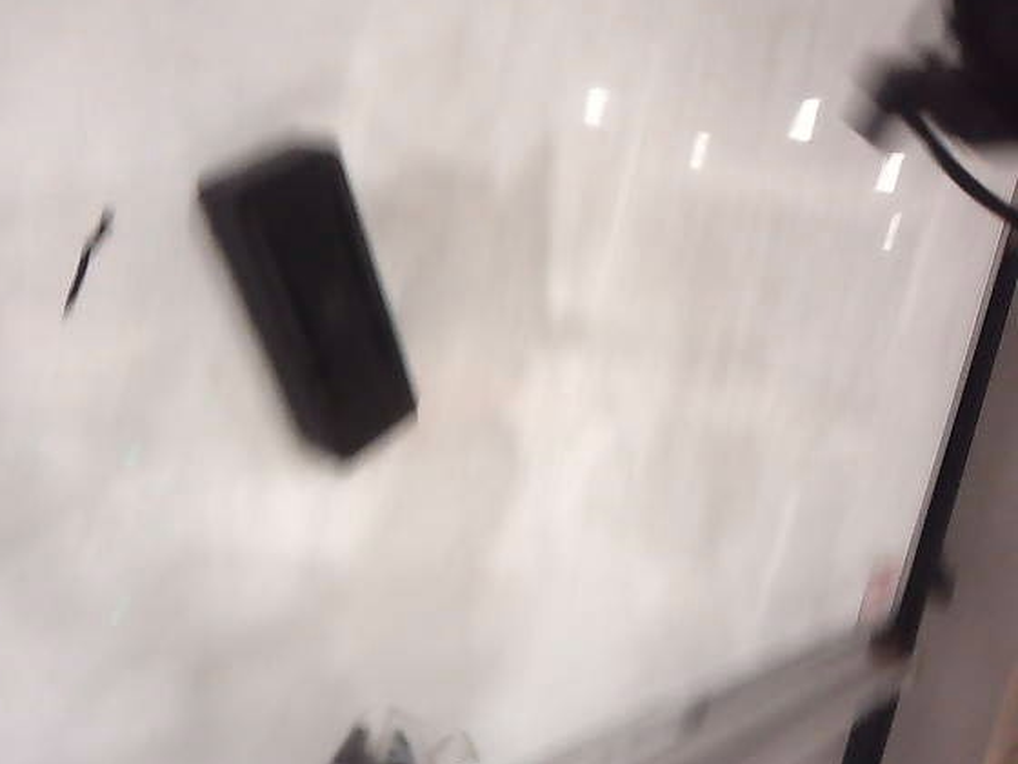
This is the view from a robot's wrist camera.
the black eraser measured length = 13 cm
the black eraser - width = 5 cm
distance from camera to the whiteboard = 53 cm
